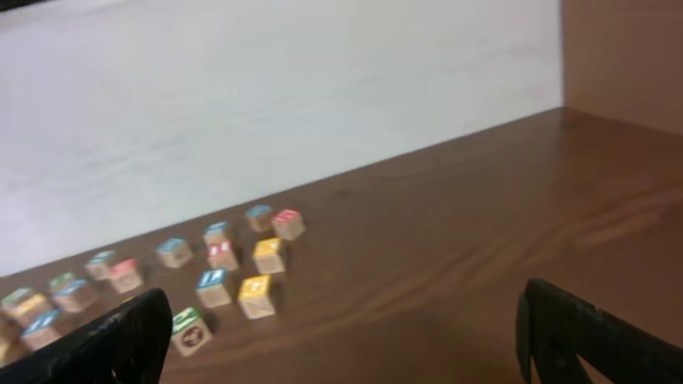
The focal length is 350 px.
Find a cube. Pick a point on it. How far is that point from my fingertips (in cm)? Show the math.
Where the fingertips would meet: at (337, 317), depth ≈ 9.5 cm
Cube: at (190, 336), depth ≈ 34.2 cm
Forward = object depth - fingertip depth = 34.2 - 9.5 = 24.7 cm
Right of the fingertips ≈ -14.6 cm
Down from the fingertips ≈ 11.0 cm
Distance = √(forward² + right² + down²) = √(24.7² + (-14.6)² + 11.0²) = 30.7 cm
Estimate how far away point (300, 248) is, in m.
0.461
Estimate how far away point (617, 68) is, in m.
0.538
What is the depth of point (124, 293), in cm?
46.2
